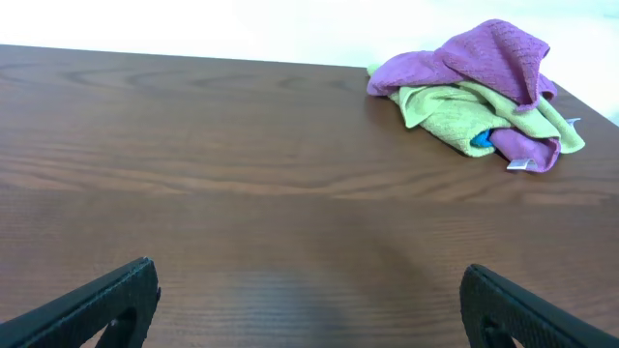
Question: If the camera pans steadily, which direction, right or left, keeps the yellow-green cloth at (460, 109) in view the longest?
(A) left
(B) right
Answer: B

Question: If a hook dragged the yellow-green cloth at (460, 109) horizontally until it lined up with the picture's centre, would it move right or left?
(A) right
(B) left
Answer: B

